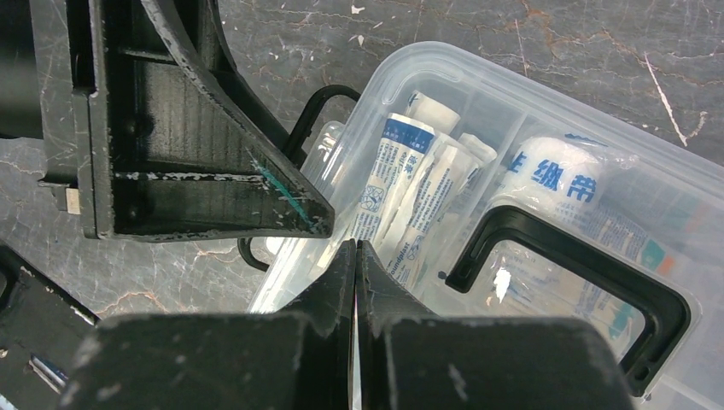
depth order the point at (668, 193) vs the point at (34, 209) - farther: The point at (34, 209)
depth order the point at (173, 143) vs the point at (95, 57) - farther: The point at (173, 143)
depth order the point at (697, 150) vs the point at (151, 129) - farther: The point at (697, 150)
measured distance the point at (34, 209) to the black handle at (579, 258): 17.9 inches
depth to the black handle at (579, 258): 5.4 inches
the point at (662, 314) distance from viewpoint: 5.1 inches
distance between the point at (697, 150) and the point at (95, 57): 13.1 inches
